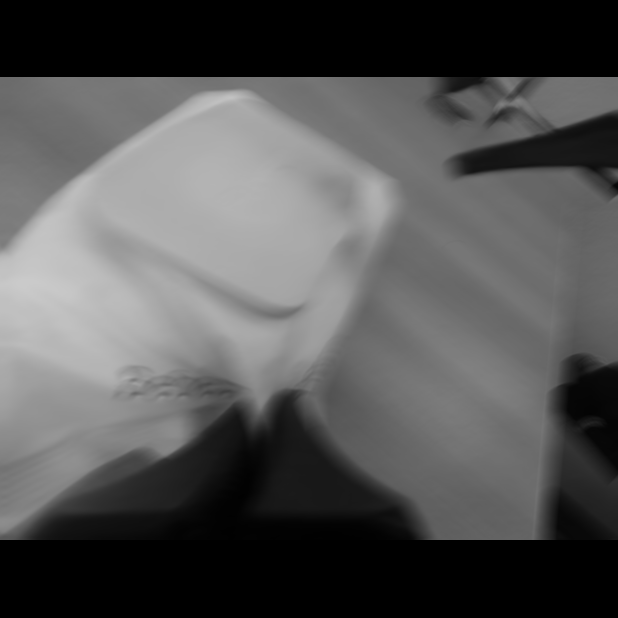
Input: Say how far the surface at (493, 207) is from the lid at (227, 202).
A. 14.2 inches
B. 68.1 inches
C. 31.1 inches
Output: A
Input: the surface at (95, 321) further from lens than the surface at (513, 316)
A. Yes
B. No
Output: B
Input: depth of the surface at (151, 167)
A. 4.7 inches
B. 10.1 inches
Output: A
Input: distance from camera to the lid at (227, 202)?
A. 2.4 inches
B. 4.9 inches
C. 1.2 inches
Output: B
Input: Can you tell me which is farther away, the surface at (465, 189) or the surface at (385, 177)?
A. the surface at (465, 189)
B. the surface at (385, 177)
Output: A
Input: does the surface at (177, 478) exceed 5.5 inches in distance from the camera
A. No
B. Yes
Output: A
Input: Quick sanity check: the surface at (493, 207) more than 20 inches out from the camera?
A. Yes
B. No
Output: B
